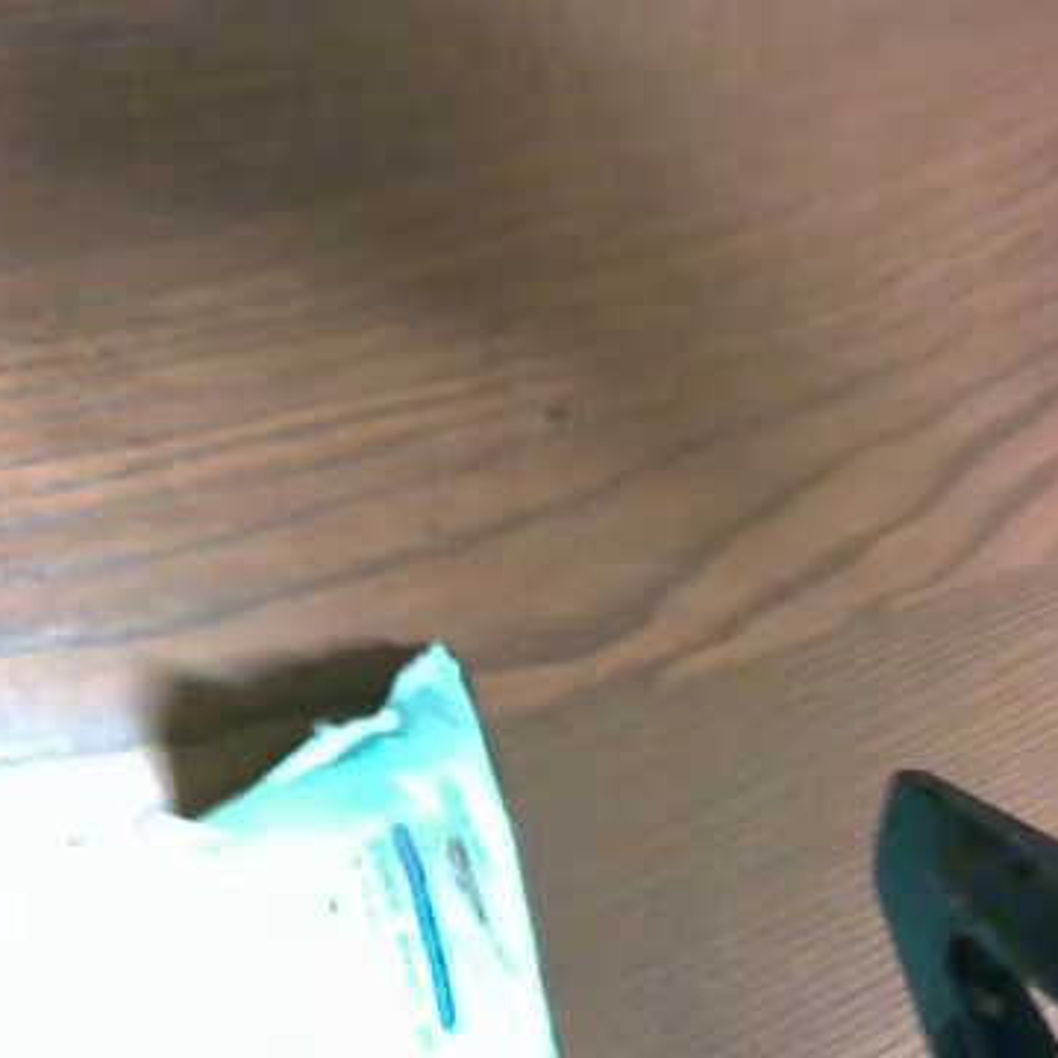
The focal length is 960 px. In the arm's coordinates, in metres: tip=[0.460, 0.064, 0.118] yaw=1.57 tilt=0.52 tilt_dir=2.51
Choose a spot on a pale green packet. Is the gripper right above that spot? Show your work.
Pale green packet: pixel (371, 821)
Where the gripper would land: (222, 668)
Error right in the image ≈ 0.034 m
Error up in the image ≈ -0.038 m
Image right, in the arm's axes = (cos(yaw), sin(yaw)) = (cos(1.57), sin(1.57)) = (0.001, 1.000)
Image up, in the arm's axes = (-sin(yaw), cos(yaw)) = (-1.000, 0.001)
Move = error right · image right + error up · image up = 0.034 · (0.001, 1.000) + (-0.038) · (-1.000, 0.001) = (0.038, 0.034) m
New position = tip + move = (0.460, 0.064) + (0.038, 0.034) = (0.498, 0.098) m
Length of the move = √(0.038² + 0.034²) = 0.051 m
Lined up (within 0.02 m)? 0.051 ≥ 0.02, so no
